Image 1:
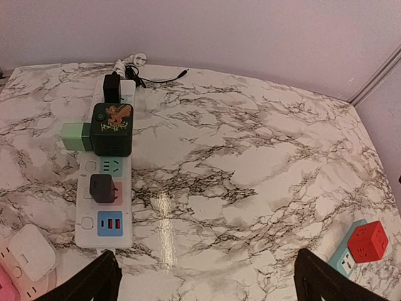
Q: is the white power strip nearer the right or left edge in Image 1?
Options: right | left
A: left
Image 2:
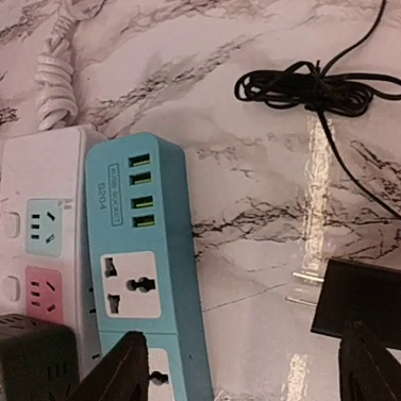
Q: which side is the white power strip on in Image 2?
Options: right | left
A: left
